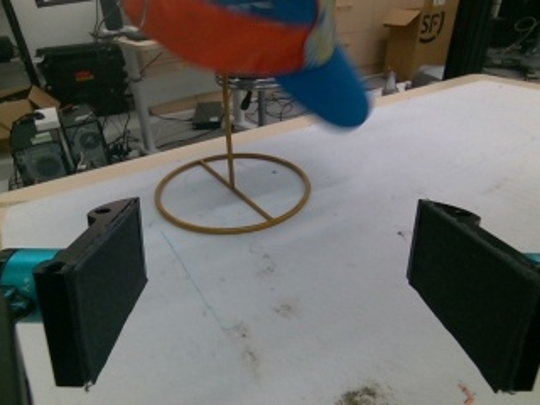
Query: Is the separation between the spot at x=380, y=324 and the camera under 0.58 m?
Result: yes
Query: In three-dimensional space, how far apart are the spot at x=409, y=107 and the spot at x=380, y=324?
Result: 0.442 m
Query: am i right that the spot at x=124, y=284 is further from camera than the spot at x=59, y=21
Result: no
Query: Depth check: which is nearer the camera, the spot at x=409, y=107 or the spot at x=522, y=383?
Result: the spot at x=522, y=383
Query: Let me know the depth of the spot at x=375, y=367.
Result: 0.214 m
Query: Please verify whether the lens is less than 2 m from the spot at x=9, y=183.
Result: yes
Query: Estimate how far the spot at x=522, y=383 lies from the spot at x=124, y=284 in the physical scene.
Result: 0.084 m
